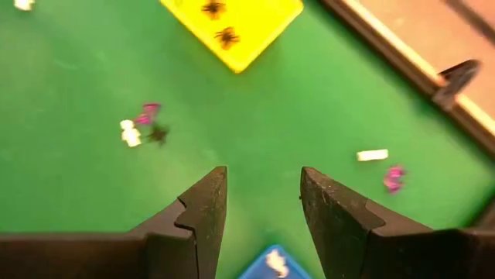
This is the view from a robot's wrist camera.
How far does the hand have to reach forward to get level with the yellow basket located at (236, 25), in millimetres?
286 mm
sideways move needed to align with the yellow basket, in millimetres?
left 25 mm
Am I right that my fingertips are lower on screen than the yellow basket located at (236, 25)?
yes
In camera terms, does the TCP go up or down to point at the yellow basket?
up
